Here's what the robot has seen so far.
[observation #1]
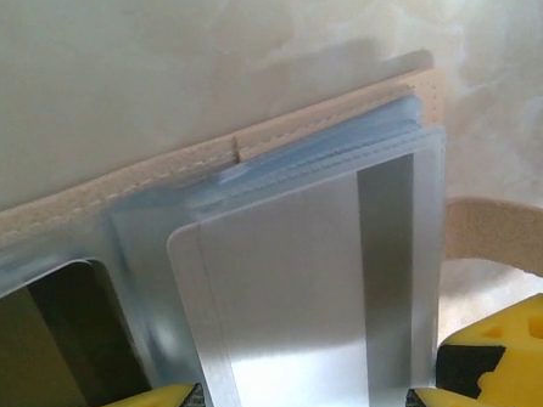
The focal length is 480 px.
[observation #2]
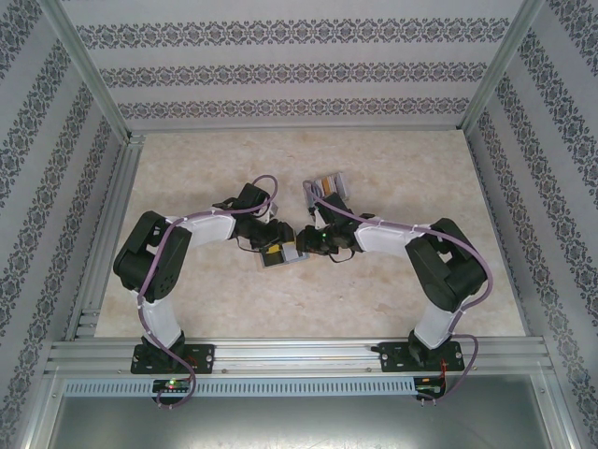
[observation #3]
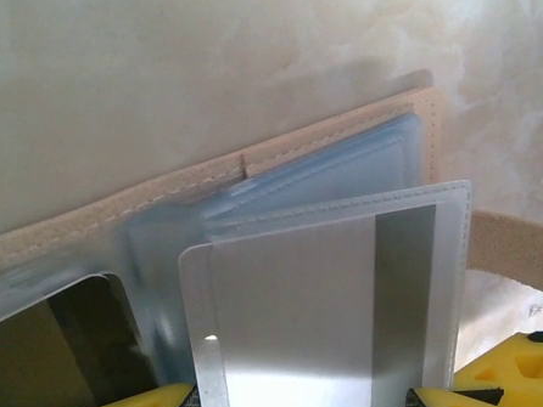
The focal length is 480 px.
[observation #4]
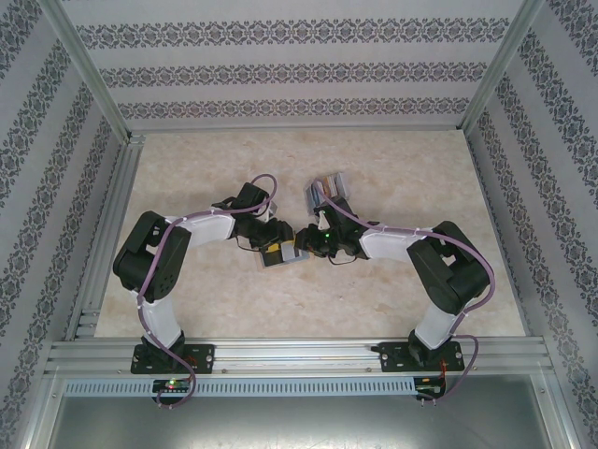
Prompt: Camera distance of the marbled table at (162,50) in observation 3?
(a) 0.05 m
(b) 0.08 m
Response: (b) 0.08 m

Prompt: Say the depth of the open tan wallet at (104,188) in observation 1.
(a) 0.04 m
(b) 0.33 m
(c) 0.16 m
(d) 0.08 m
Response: (d) 0.08 m

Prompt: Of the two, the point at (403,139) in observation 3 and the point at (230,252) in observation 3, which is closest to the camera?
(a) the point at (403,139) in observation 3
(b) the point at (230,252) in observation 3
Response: (b) the point at (230,252) in observation 3

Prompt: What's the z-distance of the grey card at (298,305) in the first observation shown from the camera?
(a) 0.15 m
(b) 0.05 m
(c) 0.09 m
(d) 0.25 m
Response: (c) 0.09 m

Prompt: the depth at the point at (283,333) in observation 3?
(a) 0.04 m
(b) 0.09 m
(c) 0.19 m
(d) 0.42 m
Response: (b) 0.09 m

